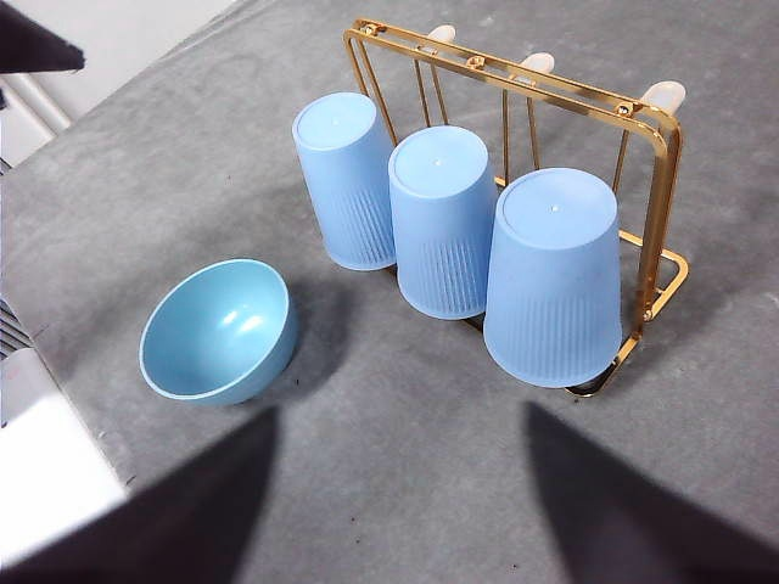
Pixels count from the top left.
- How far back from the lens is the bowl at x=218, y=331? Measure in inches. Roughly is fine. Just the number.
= 18
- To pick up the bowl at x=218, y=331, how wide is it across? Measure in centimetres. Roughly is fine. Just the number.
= 12
